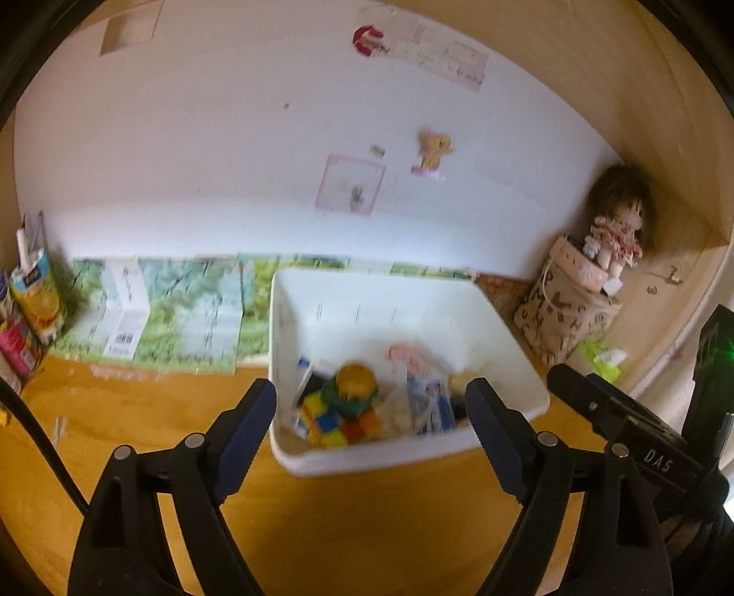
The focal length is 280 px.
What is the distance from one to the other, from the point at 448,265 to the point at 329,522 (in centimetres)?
38.7

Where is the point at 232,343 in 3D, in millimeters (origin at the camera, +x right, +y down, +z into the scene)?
(-182, 50, 348)

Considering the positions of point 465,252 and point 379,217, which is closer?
point 379,217

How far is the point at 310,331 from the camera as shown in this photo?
0.399 m

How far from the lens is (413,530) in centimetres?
21.7

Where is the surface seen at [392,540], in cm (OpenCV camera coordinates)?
(2.4, 22.9, 20.5)

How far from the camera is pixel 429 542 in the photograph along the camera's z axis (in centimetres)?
20.7

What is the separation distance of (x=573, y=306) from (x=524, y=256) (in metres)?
0.132

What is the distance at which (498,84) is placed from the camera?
0.248 meters

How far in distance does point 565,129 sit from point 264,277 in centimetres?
52.1

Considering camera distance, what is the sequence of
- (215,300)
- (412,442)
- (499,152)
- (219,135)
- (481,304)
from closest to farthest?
(412,442) → (219,135) → (499,152) → (215,300) → (481,304)

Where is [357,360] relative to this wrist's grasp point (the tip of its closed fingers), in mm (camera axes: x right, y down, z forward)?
(-14, 38, 249)

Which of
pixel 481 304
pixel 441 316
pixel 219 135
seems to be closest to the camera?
pixel 219 135

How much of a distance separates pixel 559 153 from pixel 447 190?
0.225 m

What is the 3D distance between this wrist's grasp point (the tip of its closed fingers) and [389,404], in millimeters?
188

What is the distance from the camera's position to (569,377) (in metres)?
0.127

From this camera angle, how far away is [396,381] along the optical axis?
302mm

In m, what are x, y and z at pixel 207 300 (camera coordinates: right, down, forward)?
(-0.233, -0.009, 0.362)

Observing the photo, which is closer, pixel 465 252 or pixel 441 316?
pixel 465 252

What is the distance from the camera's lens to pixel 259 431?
91 mm

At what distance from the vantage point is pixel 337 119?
0.846ft

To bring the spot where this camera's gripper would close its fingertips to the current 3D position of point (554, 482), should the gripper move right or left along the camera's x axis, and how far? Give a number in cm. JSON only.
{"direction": "right", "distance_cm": 4.9}

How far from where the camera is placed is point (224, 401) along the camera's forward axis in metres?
0.282

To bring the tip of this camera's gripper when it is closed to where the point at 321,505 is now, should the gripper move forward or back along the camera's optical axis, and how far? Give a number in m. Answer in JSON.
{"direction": "forward", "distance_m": 0.092}

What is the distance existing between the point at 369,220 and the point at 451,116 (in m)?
0.175

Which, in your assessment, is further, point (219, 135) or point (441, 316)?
point (441, 316)

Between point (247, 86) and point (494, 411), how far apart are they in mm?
336
